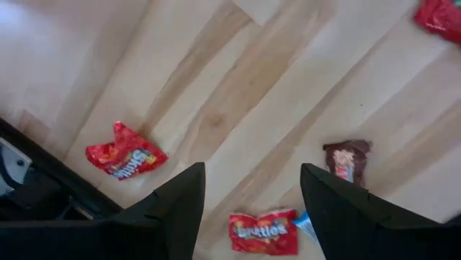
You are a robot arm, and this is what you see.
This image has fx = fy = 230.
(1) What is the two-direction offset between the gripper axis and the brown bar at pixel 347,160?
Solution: Move 9.8 centimeters right and 4.5 centimeters down.
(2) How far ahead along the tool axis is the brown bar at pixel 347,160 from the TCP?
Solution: 10.1 centimeters from the fingertips.
